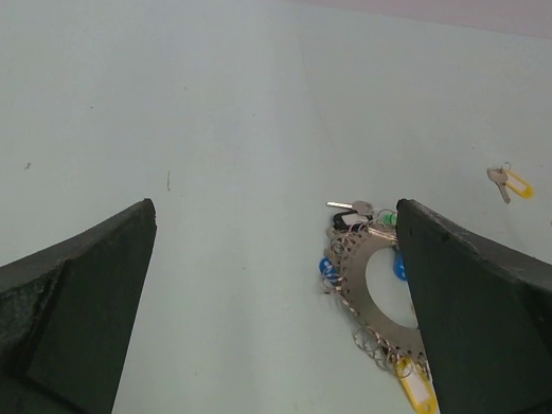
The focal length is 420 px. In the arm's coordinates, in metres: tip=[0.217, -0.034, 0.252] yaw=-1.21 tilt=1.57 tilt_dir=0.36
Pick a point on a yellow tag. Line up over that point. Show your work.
Yellow tag: pixel (417, 387)
Where the gripper would land: (218, 373)
Gap right in the image ≈ 0.175 m
Gap up in the image ≈ -0.003 m
Image right, in the arm's axes = (cos(yaw), sin(yaw)) = (cos(-1.21), sin(-1.21)) = (0.353, -0.936)
Image up, in the arm's axes = (-sin(yaw), cos(yaw)) = (0.936, 0.353)
Move = gap right · image right + gap up · image up = 0.175 · (0.353, -0.936) + (-0.003) · (0.936, 0.353) = (0.059, -0.165) m
Target = tip + move = (0.217, -0.034) + (0.059, -0.165) = (0.276, -0.199) m
Distance to move = √(0.059² + (-0.165)²) = 0.175 m
Lined up before moving (within 0.02 m)? 0.175 ≥ 0.02, so no
